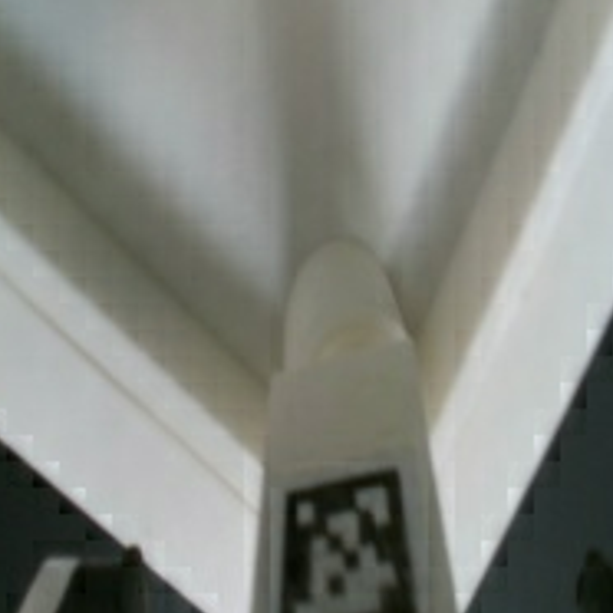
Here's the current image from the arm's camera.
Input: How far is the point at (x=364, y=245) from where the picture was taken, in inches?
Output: 5.7 inches
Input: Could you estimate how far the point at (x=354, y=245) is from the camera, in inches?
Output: 5.6 inches
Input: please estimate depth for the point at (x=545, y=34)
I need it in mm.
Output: 135 millimetres
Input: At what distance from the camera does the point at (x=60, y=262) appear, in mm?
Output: 118 millimetres
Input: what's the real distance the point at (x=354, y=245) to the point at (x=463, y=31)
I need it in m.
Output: 0.042 metres
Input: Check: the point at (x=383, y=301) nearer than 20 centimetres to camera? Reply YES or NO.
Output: YES
